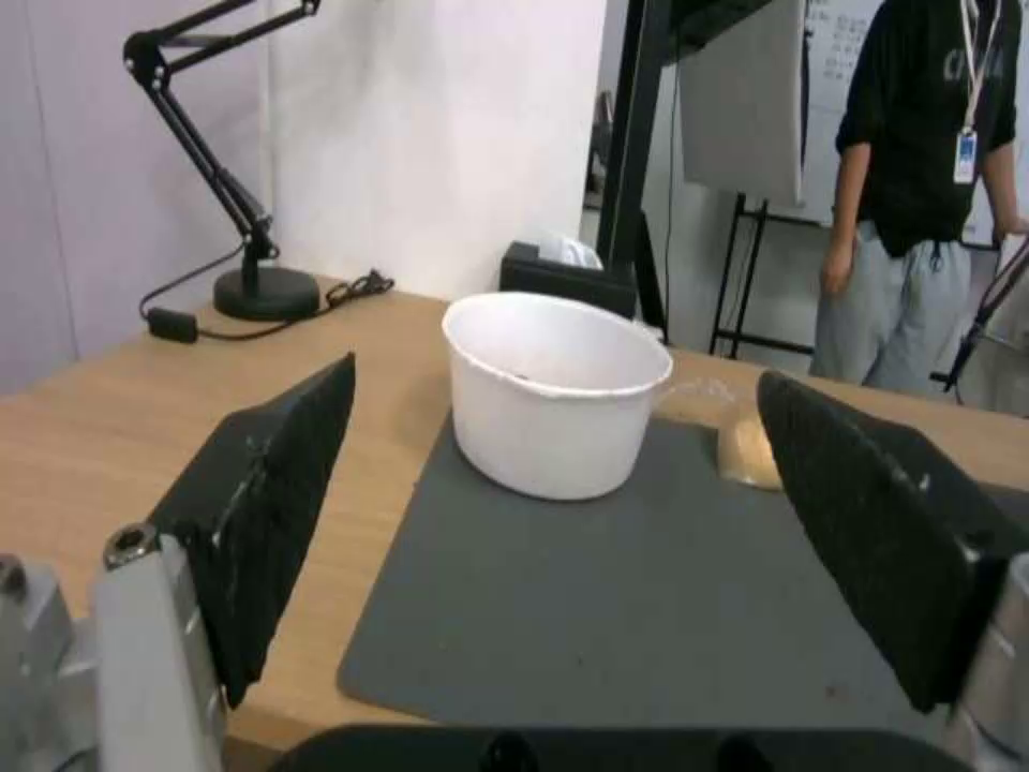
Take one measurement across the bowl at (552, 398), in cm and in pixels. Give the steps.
True size ≈ 18.1 cm
Endpoints: (450, 379), (649, 417)
Apparent size = √((649 - 450)² + (417 - 379)²) = 203 px
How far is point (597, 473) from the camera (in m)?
0.46
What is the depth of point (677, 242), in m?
2.89
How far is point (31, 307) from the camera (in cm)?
91.9
